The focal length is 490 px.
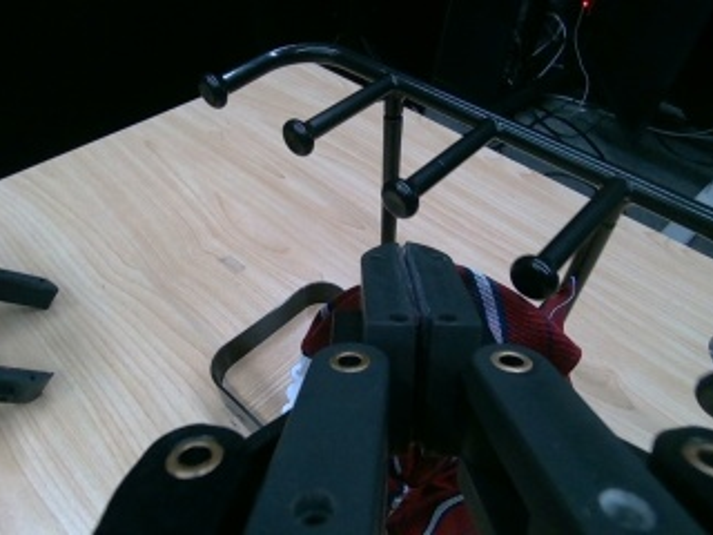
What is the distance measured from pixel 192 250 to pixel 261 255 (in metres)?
0.06

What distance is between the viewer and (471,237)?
39.6cm

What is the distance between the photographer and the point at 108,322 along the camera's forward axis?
0.34 metres

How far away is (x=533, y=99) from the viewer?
171.5cm

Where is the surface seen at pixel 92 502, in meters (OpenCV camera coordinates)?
(-0.140, 0.125, 0.256)

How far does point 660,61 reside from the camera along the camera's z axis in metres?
1.28

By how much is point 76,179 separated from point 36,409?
23.1 centimetres

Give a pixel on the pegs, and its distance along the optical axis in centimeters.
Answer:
(515, 139), 15.6 centimeters

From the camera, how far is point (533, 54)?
66.03 inches

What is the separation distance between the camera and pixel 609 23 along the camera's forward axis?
1568 mm

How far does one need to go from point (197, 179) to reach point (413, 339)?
40.3cm

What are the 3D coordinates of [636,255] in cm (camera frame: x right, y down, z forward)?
(22.6, -1.0, 38.6)

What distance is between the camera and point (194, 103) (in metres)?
0.53

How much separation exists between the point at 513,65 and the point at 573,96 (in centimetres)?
32.6

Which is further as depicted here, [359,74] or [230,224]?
[230,224]

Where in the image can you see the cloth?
[515, 322]

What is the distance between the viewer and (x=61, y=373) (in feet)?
1.01

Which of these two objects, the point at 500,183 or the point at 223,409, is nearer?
the point at 223,409

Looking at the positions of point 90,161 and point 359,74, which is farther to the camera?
point 90,161
